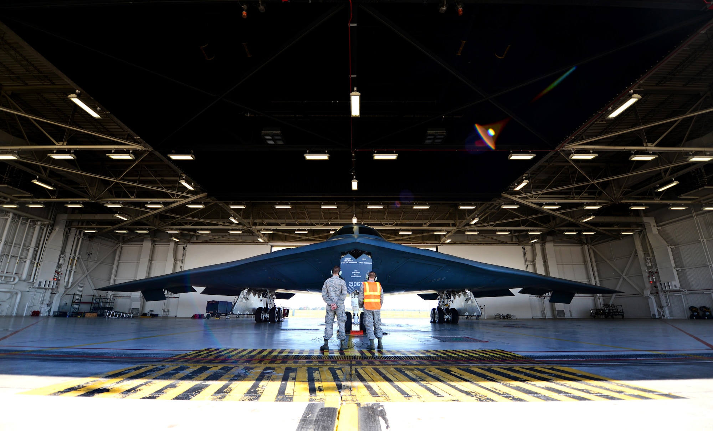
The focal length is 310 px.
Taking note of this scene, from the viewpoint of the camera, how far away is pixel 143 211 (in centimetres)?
2641

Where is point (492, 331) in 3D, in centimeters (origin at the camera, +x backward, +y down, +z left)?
(-1058, 393, -460)

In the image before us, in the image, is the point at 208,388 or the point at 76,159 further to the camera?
the point at 76,159

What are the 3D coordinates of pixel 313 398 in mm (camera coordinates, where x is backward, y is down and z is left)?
(-2529, 1481, 350)

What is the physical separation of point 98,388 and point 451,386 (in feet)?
10.5

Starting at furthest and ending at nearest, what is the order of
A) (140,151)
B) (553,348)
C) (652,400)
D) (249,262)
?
(140,151)
(249,262)
(553,348)
(652,400)

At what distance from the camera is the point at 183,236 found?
1209 inches

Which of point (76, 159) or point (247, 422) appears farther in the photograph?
point (76, 159)

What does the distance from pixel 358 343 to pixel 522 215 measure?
74.7ft

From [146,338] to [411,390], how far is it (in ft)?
23.9

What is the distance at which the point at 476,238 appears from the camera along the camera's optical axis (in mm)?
30594

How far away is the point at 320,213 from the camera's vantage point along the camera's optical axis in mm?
26562

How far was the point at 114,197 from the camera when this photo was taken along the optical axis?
72.7 feet

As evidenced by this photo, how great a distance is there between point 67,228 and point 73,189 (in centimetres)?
975

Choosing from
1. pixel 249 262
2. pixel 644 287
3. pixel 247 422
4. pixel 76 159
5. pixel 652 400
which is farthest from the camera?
pixel 644 287

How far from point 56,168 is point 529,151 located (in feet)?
71.3

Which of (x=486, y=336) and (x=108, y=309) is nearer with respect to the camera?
(x=486, y=336)

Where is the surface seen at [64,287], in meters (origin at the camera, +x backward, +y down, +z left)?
(-25.25, 5.80, 23.56)

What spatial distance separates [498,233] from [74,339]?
28878 millimetres

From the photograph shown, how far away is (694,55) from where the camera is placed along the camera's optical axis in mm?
11297

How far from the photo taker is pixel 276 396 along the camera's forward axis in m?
2.56

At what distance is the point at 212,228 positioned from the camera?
82.0ft

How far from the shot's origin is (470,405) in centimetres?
236
